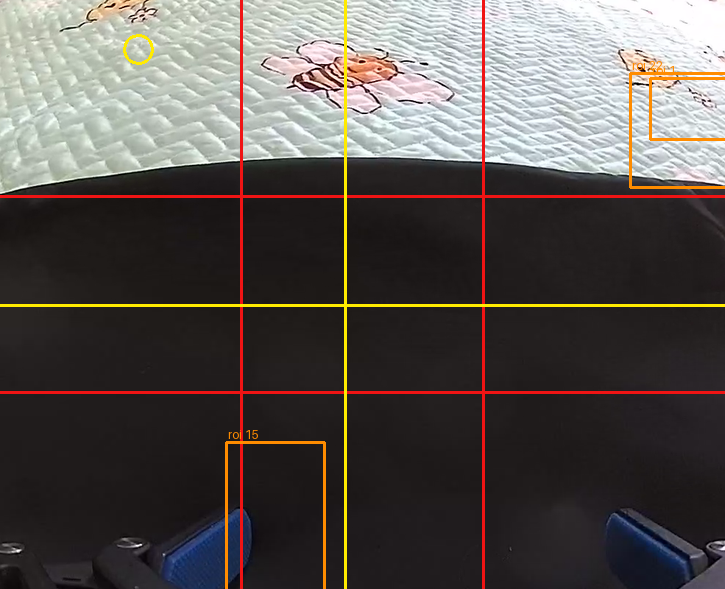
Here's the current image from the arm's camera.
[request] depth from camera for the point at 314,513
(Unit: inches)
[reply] 5.7
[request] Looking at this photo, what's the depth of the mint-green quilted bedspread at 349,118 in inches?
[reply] 12.3
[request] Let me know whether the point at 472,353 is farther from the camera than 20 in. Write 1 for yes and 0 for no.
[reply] 0
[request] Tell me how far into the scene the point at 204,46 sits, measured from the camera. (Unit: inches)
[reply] 15.7
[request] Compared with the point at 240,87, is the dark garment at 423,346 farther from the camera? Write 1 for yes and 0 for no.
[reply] 0
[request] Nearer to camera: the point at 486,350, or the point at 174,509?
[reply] point at 174,509
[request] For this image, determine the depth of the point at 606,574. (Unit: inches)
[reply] 5.2
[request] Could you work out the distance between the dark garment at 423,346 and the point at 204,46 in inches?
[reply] 13.4
